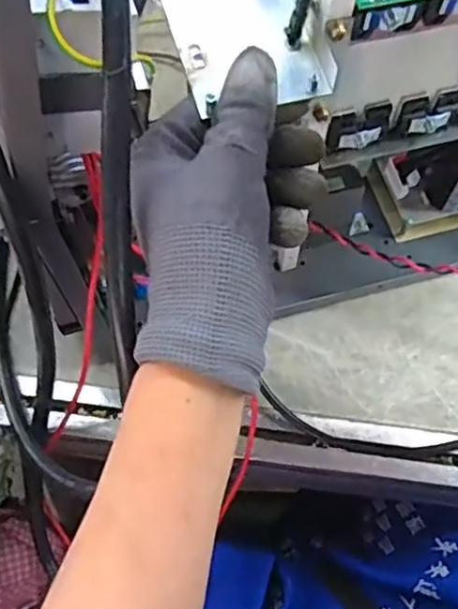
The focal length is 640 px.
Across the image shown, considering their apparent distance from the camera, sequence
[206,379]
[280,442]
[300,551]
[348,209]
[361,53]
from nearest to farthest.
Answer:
1. [206,379]
2. [361,53]
3. [280,442]
4. [348,209]
5. [300,551]

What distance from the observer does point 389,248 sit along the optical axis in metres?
0.530

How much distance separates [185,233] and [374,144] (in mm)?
195

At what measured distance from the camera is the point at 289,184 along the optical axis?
0.292 m

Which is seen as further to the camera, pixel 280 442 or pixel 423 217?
pixel 423 217

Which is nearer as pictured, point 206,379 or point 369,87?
point 206,379

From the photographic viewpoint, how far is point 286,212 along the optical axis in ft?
0.932

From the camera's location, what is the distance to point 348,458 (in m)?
0.452

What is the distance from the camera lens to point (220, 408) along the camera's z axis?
26.1 centimetres

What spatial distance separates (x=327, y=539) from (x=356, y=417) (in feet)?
0.529

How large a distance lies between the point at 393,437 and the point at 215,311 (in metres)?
0.268

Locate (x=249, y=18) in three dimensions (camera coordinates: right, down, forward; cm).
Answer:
(1.1, -13.6, 32.3)

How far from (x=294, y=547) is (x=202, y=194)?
43.1cm

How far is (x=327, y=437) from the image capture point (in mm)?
458

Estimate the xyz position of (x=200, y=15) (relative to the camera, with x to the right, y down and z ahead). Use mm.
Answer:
(-12, -135, 320)

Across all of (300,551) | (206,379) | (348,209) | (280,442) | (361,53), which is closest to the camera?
(206,379)

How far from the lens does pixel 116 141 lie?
10.17 inches

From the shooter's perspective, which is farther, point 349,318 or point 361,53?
point 349,318

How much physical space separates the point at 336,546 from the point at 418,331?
21.1 cm

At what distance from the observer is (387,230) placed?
0.533m

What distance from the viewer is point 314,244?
1.684 feet

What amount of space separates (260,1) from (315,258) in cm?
22.5

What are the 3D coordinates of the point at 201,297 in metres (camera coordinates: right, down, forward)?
(-0.010, -0.002, 0.248)
